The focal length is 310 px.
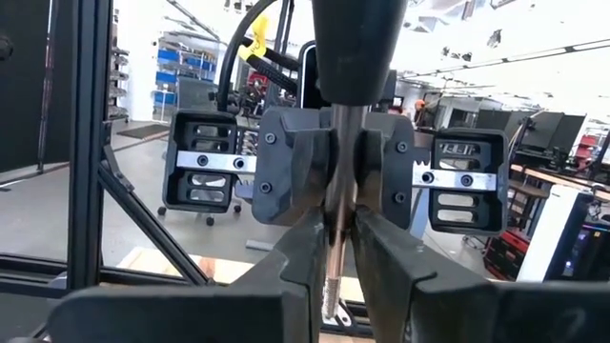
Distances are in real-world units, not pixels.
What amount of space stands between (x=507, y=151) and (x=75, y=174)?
520 millimetres

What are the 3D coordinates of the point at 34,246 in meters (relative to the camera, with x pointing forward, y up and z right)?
(1.723, -0.436, -1.516)

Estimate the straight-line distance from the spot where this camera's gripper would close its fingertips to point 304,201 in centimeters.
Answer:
1.3

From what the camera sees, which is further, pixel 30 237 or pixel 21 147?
pixel 21 147

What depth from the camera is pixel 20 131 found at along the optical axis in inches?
100.14

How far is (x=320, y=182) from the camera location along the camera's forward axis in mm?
99

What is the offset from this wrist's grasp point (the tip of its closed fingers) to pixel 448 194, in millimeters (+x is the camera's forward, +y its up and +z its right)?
(63, 4, 70)

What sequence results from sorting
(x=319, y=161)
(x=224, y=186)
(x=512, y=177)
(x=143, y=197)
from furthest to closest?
1. (x=512, y=177)
2. (x=143, y=197)
3. (x=224, y=186)
4. (x=319, y=161)

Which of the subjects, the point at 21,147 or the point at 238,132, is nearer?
the point at 238,132

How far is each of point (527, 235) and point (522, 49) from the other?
3.077 m

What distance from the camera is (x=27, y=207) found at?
211.6 cm

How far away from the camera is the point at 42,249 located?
171.8 centimetres

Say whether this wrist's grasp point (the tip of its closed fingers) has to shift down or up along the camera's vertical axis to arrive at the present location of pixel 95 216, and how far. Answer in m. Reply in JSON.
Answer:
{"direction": "down", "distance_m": 0.054}

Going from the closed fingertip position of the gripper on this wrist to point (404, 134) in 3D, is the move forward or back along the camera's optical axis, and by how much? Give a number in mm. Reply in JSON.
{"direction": "forward", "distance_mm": 42}

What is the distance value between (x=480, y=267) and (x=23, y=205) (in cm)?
347.7

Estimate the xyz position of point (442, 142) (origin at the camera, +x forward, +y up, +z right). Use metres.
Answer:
(0.177, 0.015, 0.080)

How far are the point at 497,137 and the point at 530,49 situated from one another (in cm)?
519.2

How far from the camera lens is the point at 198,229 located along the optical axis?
2354 mm

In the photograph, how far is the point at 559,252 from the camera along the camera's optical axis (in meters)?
1.495

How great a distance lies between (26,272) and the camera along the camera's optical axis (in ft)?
1.707

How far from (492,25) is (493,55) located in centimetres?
42.2

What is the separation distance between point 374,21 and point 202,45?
5.673 m

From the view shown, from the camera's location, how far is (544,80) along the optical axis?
405.4 cm

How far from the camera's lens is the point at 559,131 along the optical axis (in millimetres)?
3212

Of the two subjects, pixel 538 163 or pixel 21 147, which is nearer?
pixel 21 147

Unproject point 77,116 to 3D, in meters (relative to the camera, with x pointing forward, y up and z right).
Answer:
(0.423, 0.072, -0.313)

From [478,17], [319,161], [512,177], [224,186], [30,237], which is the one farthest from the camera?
[478,17]
